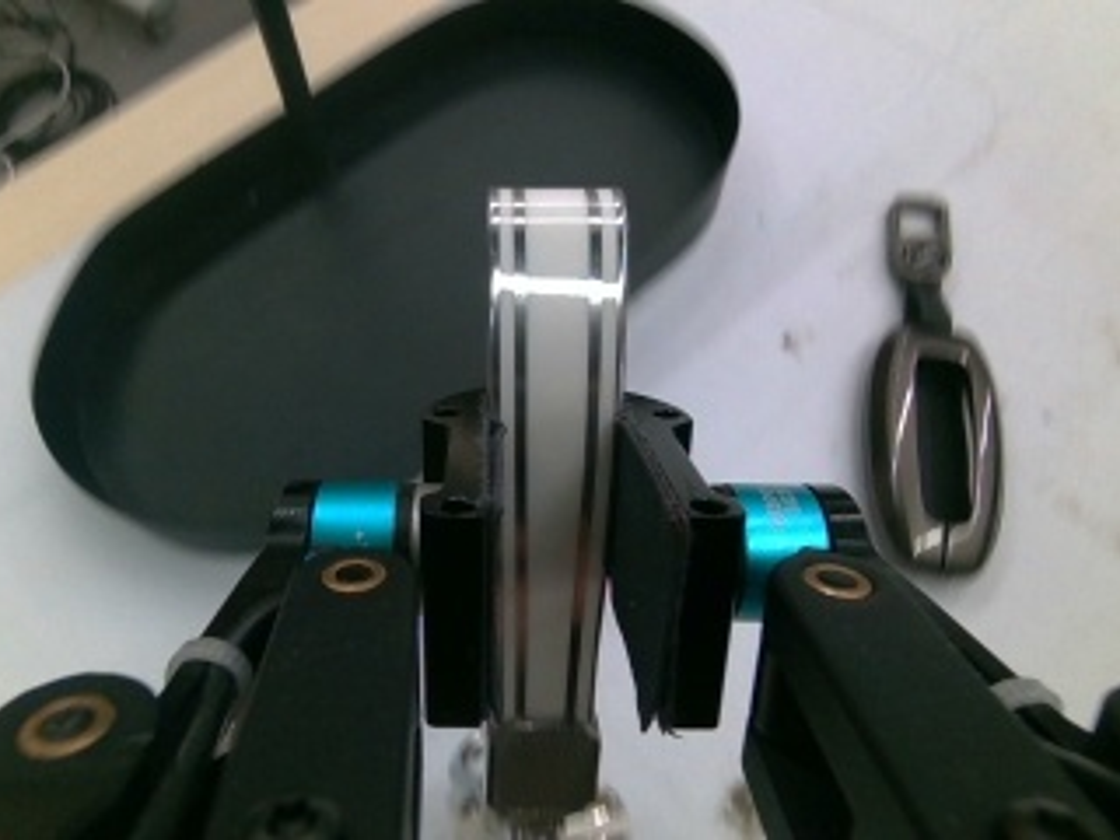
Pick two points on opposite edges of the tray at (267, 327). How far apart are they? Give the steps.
Physical span ≈ 30.0 cm
Edges: (72, 477), (710, 52)
Apparent span = √((710 - 72)² + (477 - 52)²) = 767 px
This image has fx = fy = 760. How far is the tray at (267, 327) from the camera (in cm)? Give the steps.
Depth = focal length × physical span / apparent span = 760 × 30.0 / 767 = 29.7 cm
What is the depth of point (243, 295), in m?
0.306
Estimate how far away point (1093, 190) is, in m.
0.300
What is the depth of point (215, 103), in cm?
39.2
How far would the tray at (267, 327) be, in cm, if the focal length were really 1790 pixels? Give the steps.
Depth = focal length × physical span / apparent span = 1790 × 30.0 / 767 = 70.0 cm
